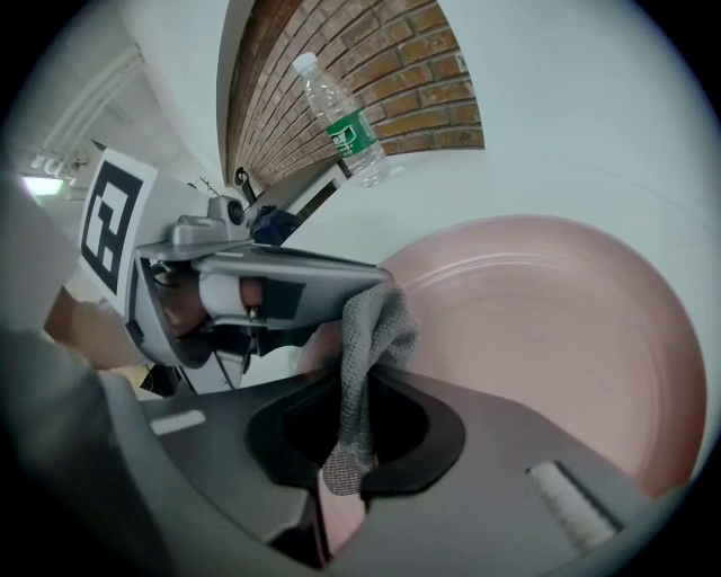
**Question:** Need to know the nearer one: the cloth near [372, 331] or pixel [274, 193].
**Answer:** the cloth near [372, 331]

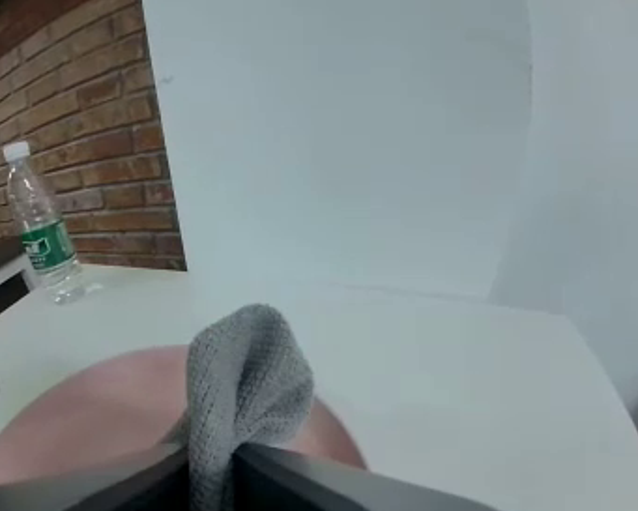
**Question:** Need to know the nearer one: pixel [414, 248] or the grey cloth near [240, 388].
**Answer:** the grey cloth near [240, 388]

